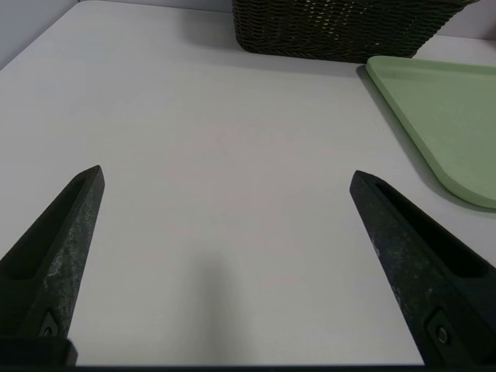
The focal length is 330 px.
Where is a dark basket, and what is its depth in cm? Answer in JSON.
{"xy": [338, 30], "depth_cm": 40.3}
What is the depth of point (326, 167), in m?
0.28
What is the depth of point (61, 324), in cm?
8.2
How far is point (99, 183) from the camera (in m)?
0.12
